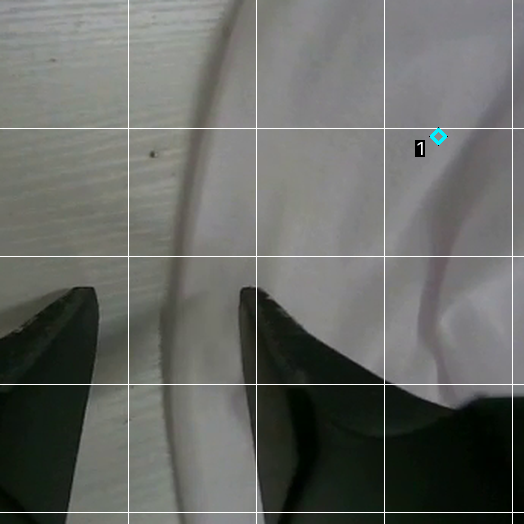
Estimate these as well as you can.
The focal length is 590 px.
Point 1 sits 19.1 cm from the camera.
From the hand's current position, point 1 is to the right.
